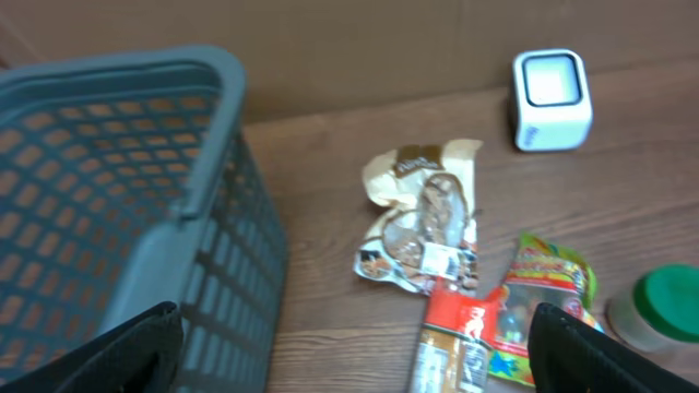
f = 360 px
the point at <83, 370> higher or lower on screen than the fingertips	lower
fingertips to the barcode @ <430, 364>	right 8.1 centimeters / down 23.5 centimeters / forward 17.5 centimeters
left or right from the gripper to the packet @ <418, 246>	right
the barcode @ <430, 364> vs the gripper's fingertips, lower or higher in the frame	lower
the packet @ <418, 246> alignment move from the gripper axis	right 8.3 centimeters / down 17.0 centimeters
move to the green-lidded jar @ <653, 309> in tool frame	right 27.1 centimeters / down 15.6 centimeters / forward 16.8 centimeters
